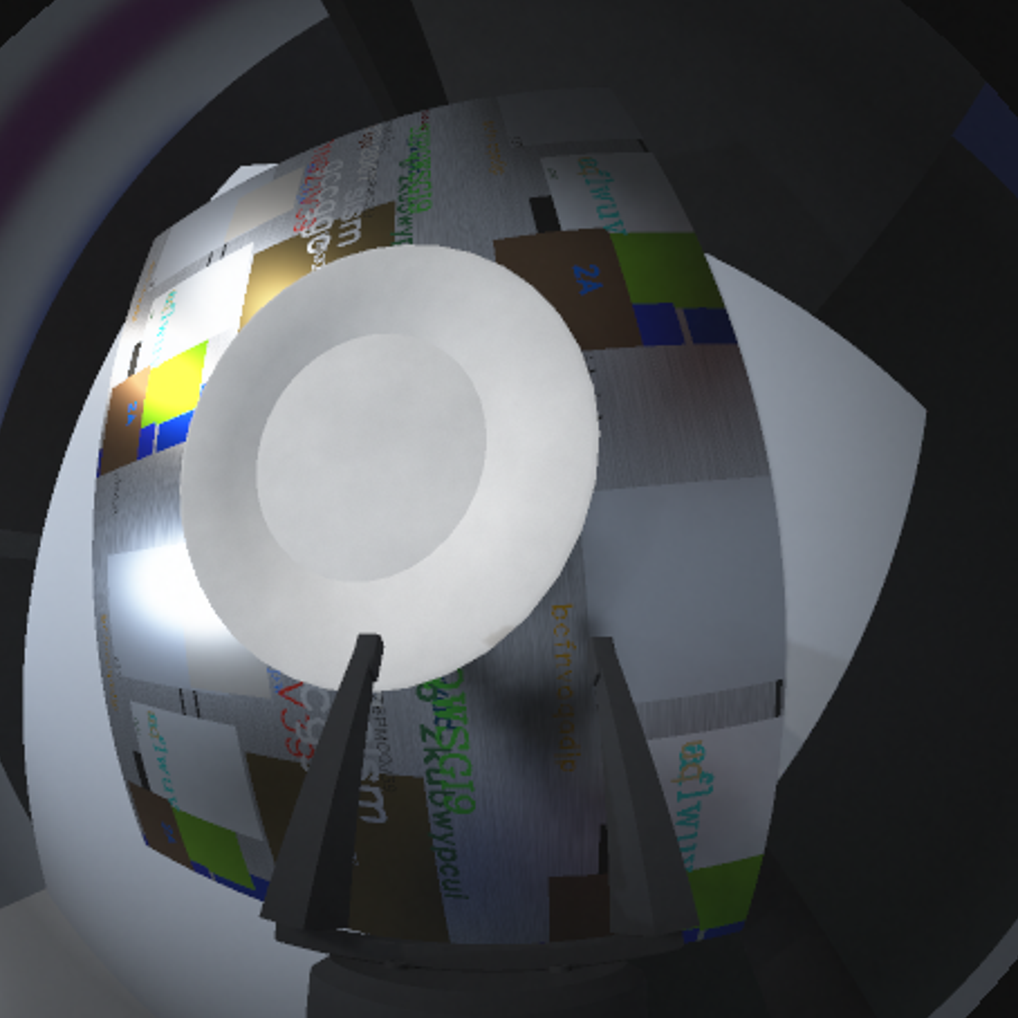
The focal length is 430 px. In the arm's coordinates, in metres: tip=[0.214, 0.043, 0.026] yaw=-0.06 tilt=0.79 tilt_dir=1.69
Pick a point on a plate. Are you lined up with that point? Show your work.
Plate: pixel (389, 465)
Where the gripper would land, going straight down: (494, 635)
Error right in the picture ≈ -0.050 m
Error up in the picture ≈ 0.069 m
Picture right, in the arm's axes = (cos(yaw), sin(yaw)) = (cos(-0.06), sin(-0.06)) = (0.998, -0.060)
Picture up, in the arm's axes = (-sin(yaw), cos(yaw)) = (0.060, 0.998)
Move = error right · picture right + error up · picture up = -0.050 · (0.998, -0.060) + 0.069 · (0.060, 0.998) = (-0.046, 0.072) m
New position = tip + move = (0.214, 0.043) + (-0.046, 0.072) = (0.168, 0.115) m
Length of the move = √((-0.046)² + 0.072²) = 0.085 m
Lined up (within 0.02 m)? 0.085 ≥ 0.02, so no
